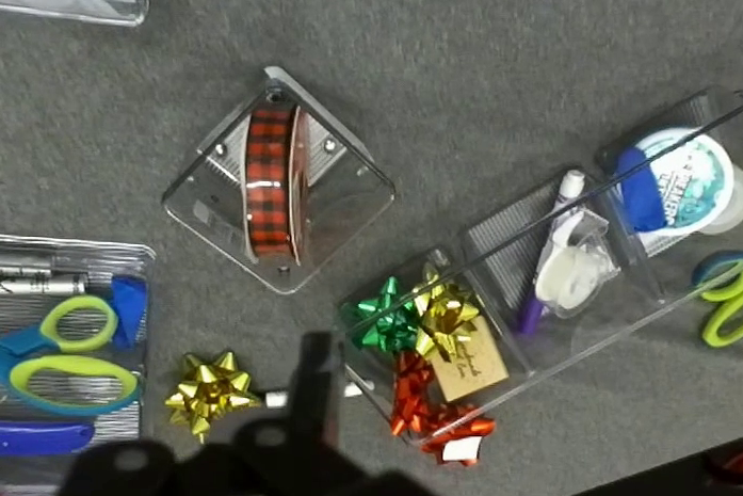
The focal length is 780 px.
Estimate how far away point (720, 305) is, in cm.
65.3
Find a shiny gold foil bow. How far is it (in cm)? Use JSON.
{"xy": [212, 394], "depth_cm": 60.4}
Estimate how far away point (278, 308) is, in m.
0.589
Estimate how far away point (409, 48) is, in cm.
49.3
